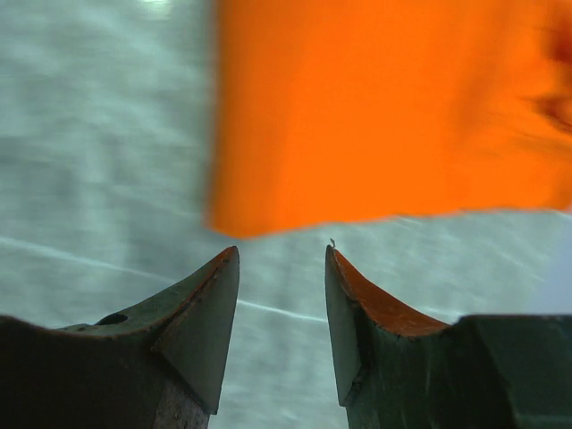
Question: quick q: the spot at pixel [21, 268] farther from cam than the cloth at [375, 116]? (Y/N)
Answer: N.

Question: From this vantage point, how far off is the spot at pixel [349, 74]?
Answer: Around 20.1 centimeters.

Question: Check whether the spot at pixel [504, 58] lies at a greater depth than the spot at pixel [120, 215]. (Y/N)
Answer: Y.

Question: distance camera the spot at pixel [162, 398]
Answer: Around 6.7 centimeters.

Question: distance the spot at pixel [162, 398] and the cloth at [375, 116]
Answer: Around 19.6 centimeters.

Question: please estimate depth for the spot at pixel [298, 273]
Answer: Around 24.7 centimeters.

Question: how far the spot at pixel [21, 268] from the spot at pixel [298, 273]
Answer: Around 15.6 centimeters.

